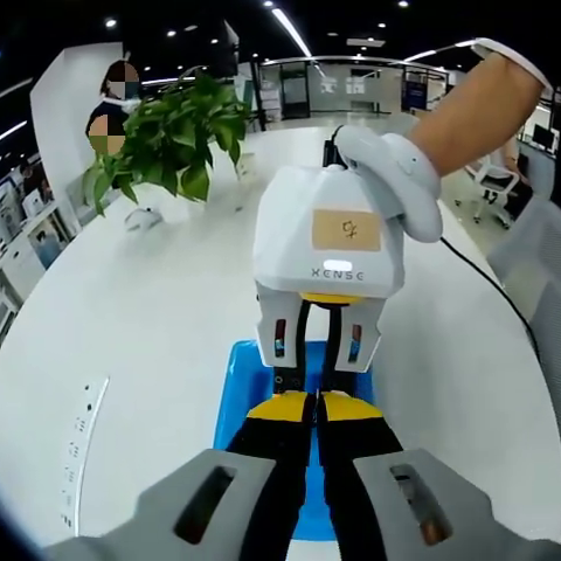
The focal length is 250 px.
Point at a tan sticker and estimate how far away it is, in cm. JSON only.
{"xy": [345, 229], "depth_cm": 8.7}
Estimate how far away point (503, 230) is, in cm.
169.1
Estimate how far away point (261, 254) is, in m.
0.10
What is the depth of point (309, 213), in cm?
8.9
